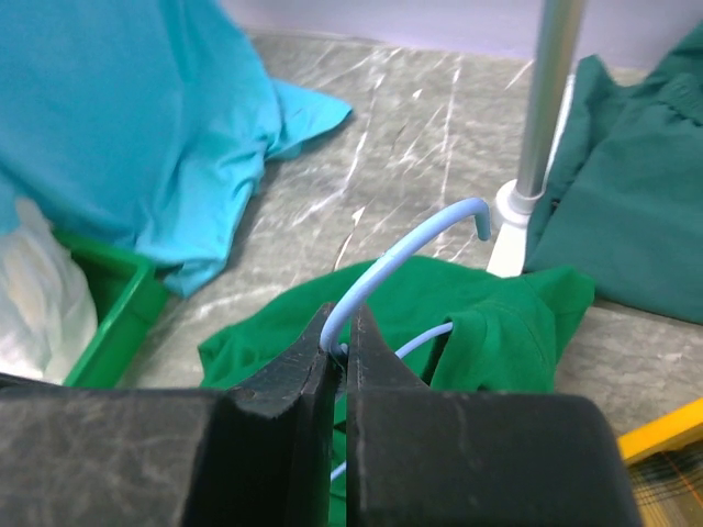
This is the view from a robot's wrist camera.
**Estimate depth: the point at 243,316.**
43.1 cm

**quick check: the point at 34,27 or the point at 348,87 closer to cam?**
the point at 34,27

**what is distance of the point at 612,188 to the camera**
38.1 cm

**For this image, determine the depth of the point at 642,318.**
36.0 cm

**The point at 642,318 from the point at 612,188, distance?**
11.6 cm

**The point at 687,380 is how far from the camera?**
33.1 cm

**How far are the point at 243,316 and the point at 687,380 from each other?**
38.5 cm

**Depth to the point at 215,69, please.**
59.2 cm

